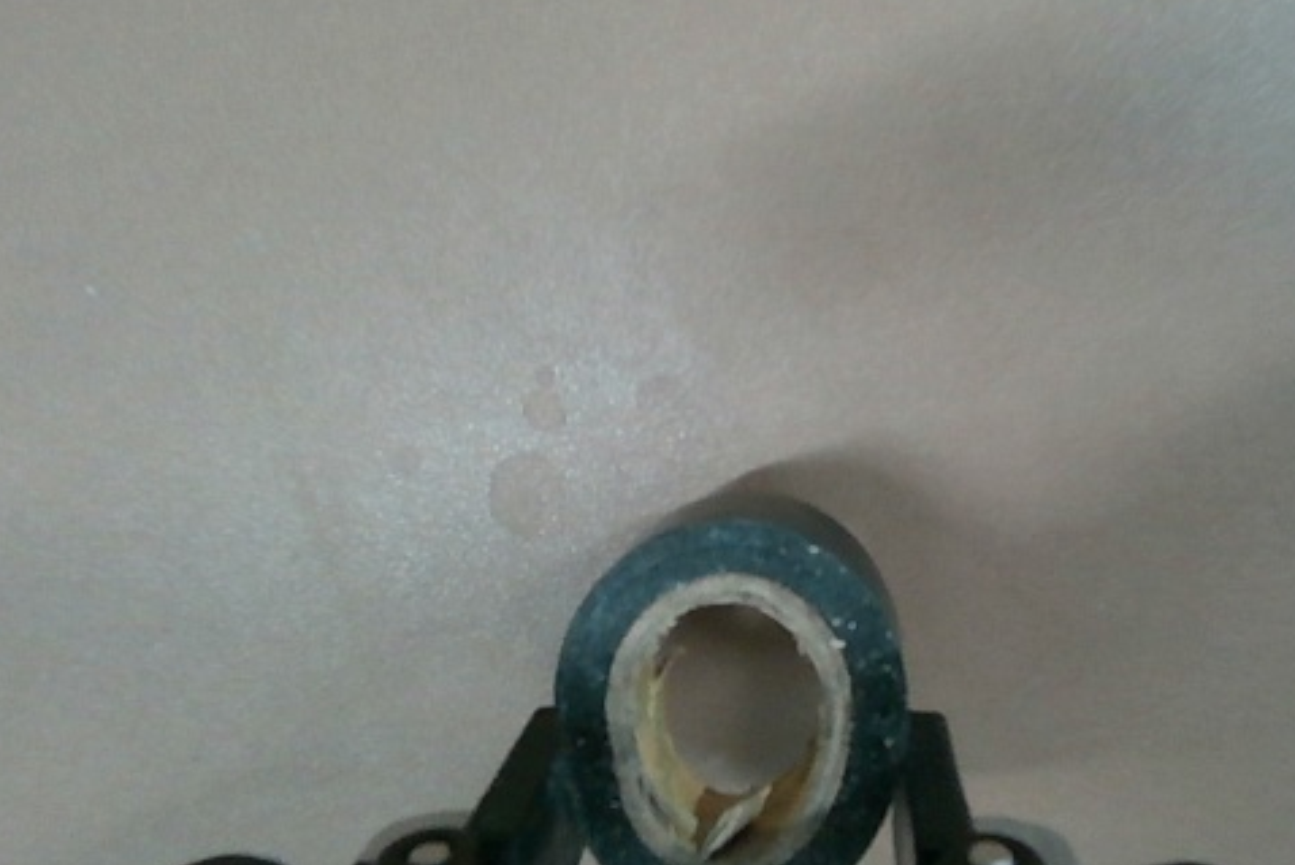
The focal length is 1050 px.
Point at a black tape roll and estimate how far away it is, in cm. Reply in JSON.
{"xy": [713, 858], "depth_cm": 14.8}
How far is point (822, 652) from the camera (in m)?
0.143
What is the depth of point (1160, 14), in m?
0.158
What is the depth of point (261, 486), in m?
0.179
